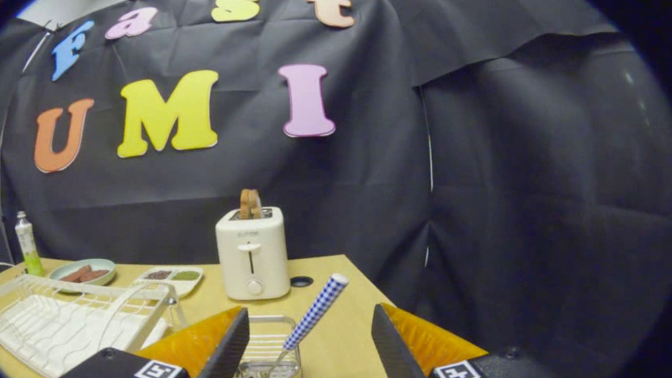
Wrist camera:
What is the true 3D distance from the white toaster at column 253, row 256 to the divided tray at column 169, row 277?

about 28.0 centimetres

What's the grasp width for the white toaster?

about 12.0 centimetres

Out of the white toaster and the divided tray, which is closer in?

the white toaster

